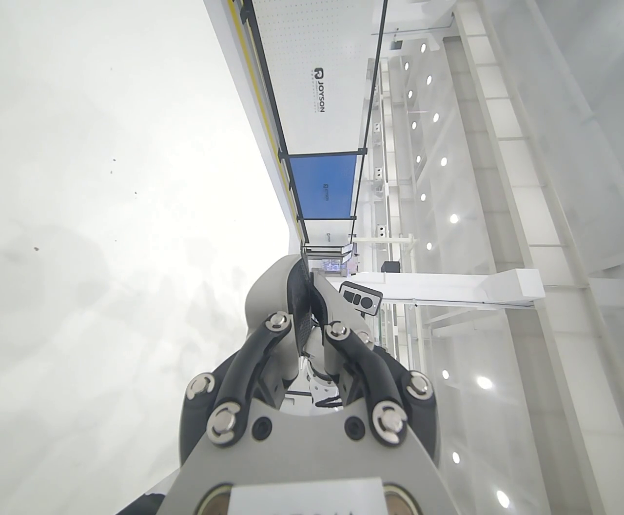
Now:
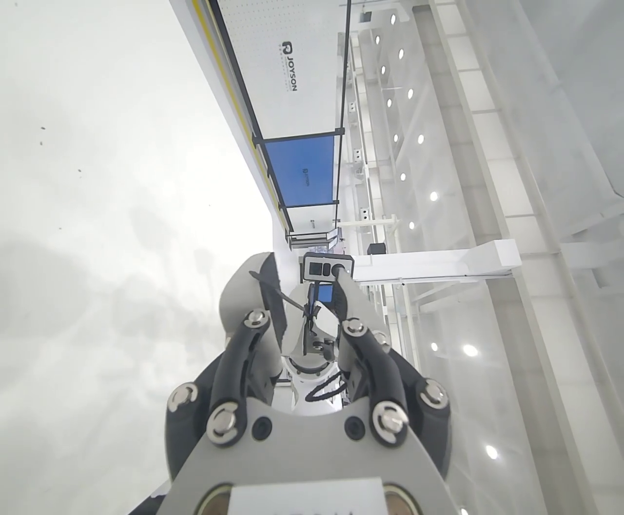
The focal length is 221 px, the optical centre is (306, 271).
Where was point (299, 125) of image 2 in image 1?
[324, 143]
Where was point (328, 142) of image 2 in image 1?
[350, 160]
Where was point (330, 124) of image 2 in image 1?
[353, 143]
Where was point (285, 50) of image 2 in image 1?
[317, 76]
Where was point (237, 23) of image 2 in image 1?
[273, 47]
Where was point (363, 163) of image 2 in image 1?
[384, 181]
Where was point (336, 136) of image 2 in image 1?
[358, 155]
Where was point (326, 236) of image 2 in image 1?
[341, 250]
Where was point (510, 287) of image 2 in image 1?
[531, 319]
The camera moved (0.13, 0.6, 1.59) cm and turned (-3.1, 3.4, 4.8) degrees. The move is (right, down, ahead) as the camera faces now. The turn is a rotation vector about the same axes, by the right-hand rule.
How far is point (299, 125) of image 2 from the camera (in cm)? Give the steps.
Same point in image 1: (324, 143)
Lens distortion: small
Without the rotation = (324, 143) rotated by (3.1, -3.4, -4.8) degrees = (300, 126)
Disparity in x = 300 - 299 = 1 px, too small to triangulate
Depth by eye: about 226.1 cm
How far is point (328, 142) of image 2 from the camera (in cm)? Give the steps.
Same point in image 1: (350, 160)
Lens distortion: small
Without the rotation = (350, 160) rotated by (3.1, -3.4, -4.8) degrees = (328, 143)
Disparity in y = 143 - 142 = 1 px, too small to triangulate
Depth by eye: about 243.4 cm
